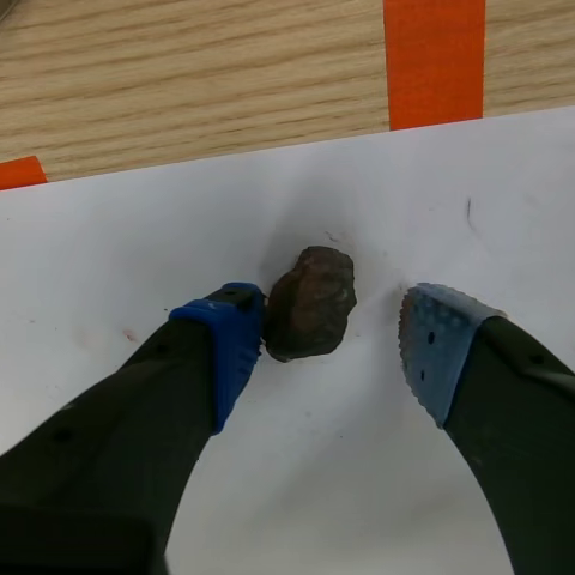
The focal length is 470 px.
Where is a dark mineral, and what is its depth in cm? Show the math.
Pixel: (312, 300)
Edge pixels: (272, 291), (346, 319)
Size in pixels = √((346 − 272)² + (319 − 291)²) = 79 px
Actual size ≈ 1.9 cm
Distance = focal length × actual size ÷ size in pixels = 470 × 1.9 ÷ 79 = 11.3 cm
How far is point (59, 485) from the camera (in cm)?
6.5
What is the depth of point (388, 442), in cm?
14.2
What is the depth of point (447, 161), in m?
0.107
